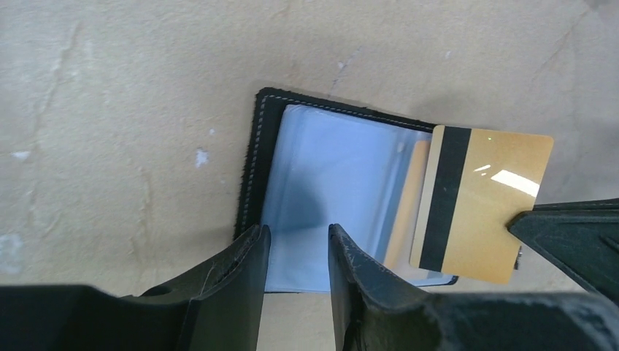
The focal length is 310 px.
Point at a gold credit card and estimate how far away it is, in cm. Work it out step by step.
Position in the image: (486, 164)
Edges: (465, 277), (494, 131)
Size in pixels = √((494 − 465)² + (277 − 131)²) = 149 px
Physical size ≈ 8.0 cm
Depth = focal length × physical size / size in pixels = 310 × 8.0 / 149 = 16.6 cm
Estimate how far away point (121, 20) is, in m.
0.116
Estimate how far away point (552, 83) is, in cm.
20.1
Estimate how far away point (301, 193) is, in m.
0.154
